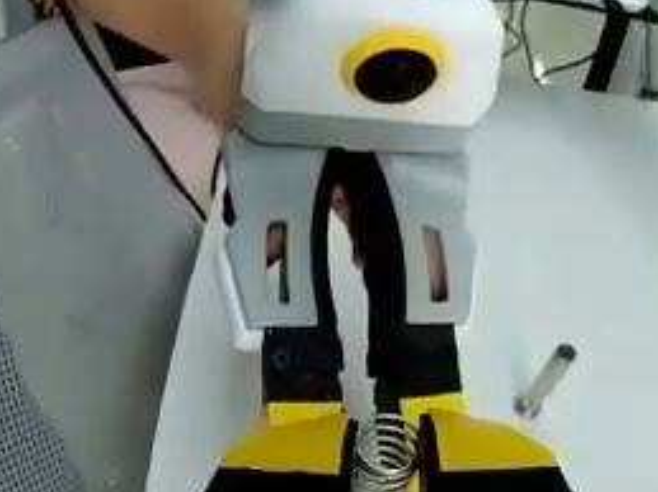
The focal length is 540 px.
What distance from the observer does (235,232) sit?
0.529 feet

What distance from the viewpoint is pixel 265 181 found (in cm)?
16.6

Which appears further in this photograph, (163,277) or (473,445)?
(163,277)

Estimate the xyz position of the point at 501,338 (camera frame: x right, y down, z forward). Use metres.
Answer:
(0.106, 0.059, 0.321)

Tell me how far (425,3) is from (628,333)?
0.978ft

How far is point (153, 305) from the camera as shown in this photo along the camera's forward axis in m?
0.315

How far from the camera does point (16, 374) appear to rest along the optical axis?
0.210m

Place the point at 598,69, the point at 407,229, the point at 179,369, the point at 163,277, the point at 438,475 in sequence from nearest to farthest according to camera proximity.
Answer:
1. the point at 438,475
2. the point at 407,229
3. the point at 179,369
4. the point at 163,277
5. the point at 598,69

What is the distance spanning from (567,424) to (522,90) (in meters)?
0.423

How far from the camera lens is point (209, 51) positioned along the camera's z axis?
20.1cm

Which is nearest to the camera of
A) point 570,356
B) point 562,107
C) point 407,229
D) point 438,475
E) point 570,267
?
point 438,475

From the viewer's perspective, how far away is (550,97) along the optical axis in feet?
1.870

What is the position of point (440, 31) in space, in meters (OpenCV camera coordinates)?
(0.028, -0.053, 0.125)

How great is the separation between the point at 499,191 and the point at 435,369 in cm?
30.0

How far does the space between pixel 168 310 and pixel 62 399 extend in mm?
105

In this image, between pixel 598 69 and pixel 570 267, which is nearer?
pixel 570 267

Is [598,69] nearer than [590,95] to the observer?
No

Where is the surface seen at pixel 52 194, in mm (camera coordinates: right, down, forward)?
(-140, -23, 246)

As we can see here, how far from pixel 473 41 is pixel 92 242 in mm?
225

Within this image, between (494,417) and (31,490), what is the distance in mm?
239

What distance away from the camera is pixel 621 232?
40.4 cm

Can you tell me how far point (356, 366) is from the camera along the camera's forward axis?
304 mm

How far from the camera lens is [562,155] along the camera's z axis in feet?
1.572
